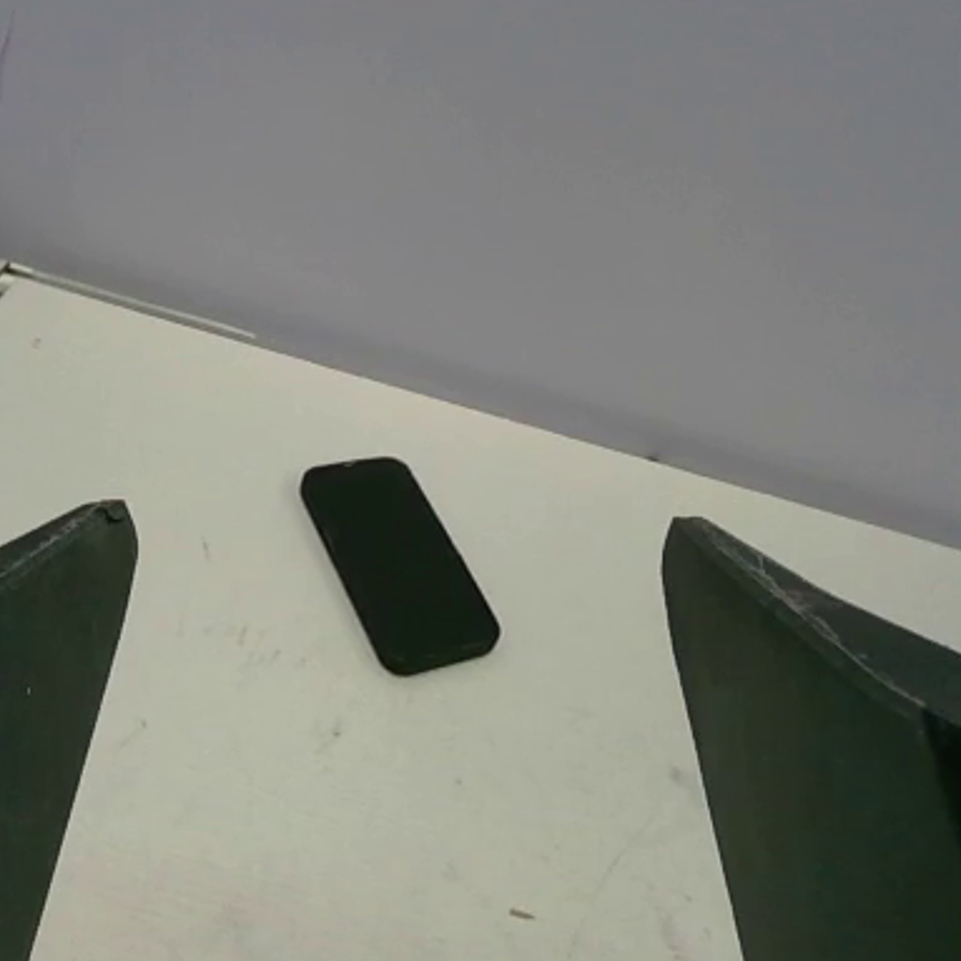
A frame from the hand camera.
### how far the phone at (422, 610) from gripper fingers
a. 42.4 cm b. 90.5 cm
a

